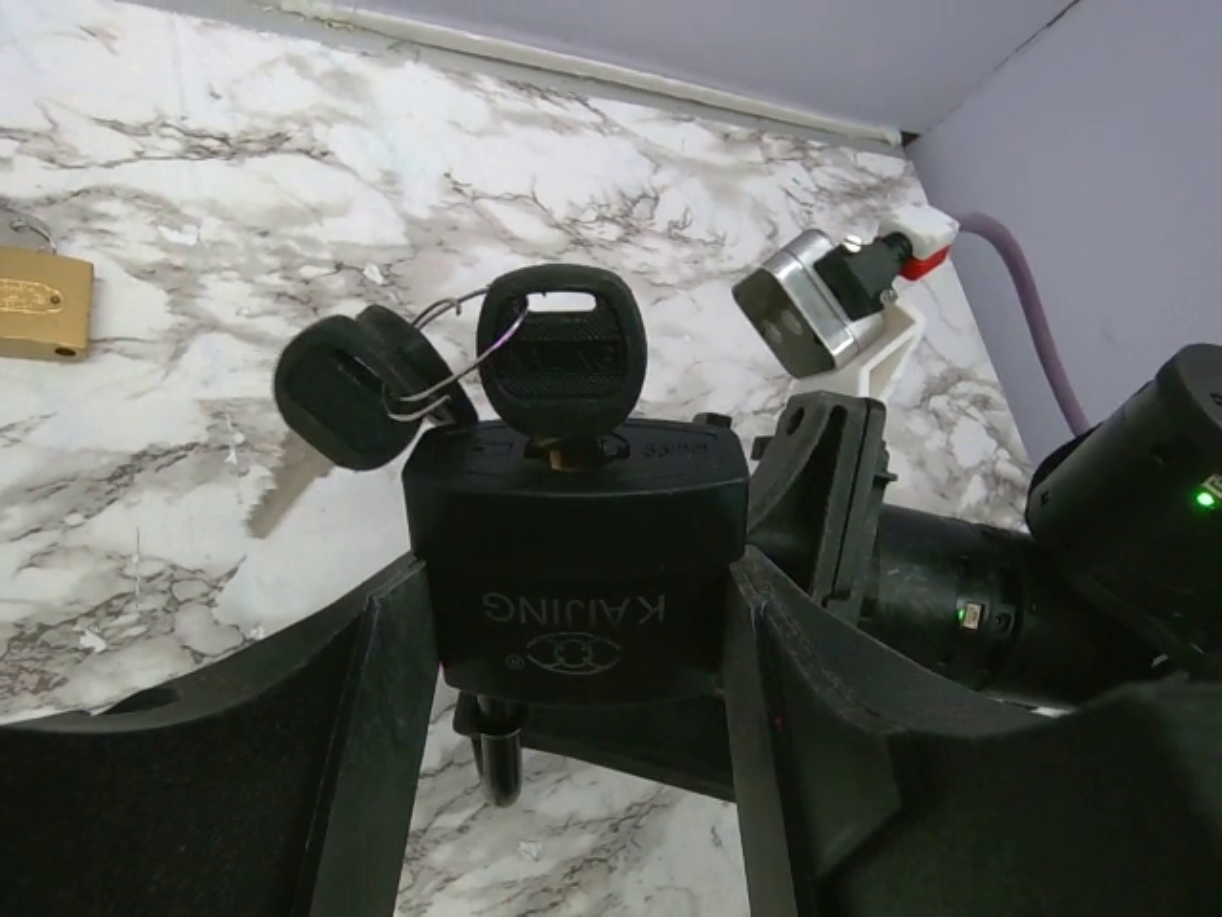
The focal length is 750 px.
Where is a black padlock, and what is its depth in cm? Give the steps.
Pixel: (575, 581)
Opposite edges: (426, 562), (732, 562)
Size in pixels = 732 - 426 = 306 px
Physical size ≈ 5.1 cm
Distance from the camera = focal length * physical size / size in pixels = 750 * 5.1 / 306 = 12.5 cm
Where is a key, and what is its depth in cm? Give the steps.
Pixel: (566, 381)
Opposite edges: (562, 264), (562, 440)
Size in pixels = 440 - 264 = 176 px
Physical size ≈ 2.8 cm
Distance from the camera = focal length * physical size / size in pixels = 750 * 2.8 / 176 = 11.9 cm
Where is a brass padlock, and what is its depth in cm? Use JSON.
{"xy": [44, 285], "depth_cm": 28.7}
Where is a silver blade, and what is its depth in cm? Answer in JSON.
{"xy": [298, 467], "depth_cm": 32.8}
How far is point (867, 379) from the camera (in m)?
0.228
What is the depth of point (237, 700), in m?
0.073
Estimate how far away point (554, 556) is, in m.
0.120
